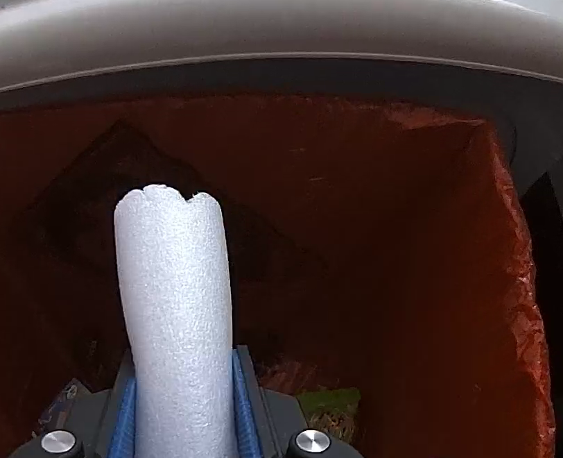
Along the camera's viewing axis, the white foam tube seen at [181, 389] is 0.10 meters out.
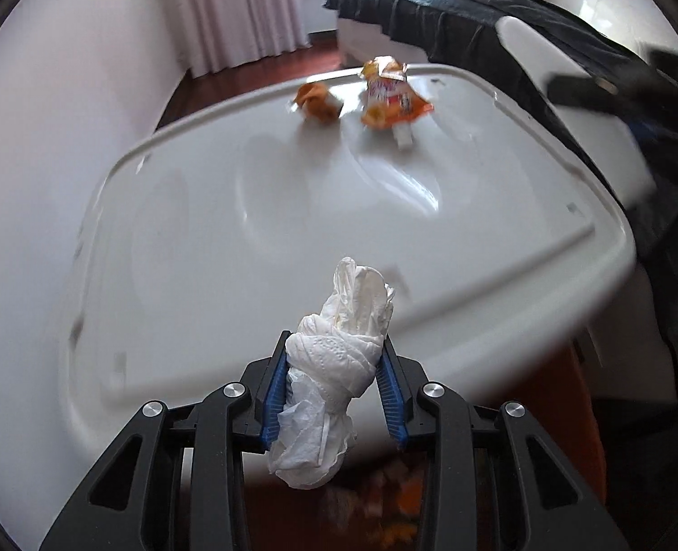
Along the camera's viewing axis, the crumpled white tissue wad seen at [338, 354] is 0.09 meters out.
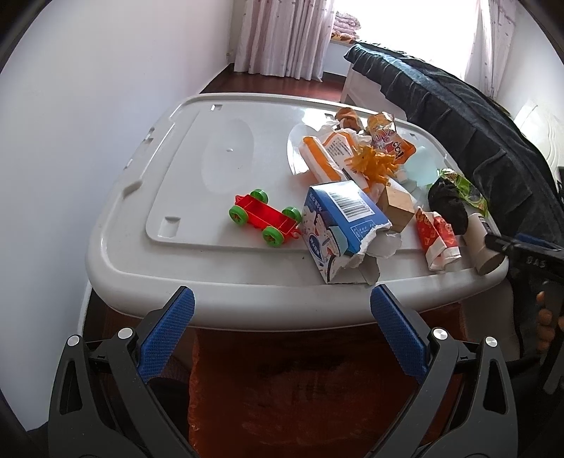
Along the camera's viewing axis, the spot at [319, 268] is 0.19 meters out.
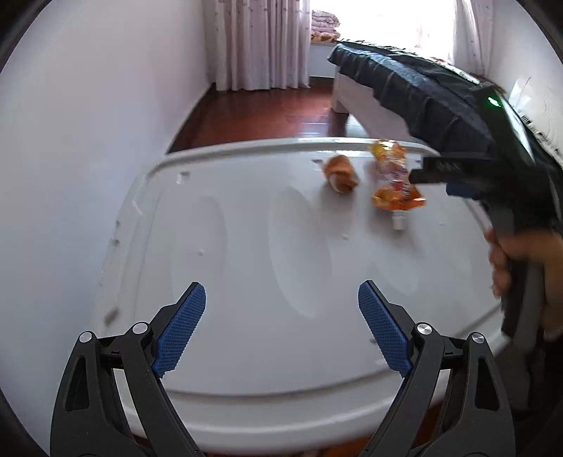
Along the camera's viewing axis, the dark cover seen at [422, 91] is 0.44 meters out.
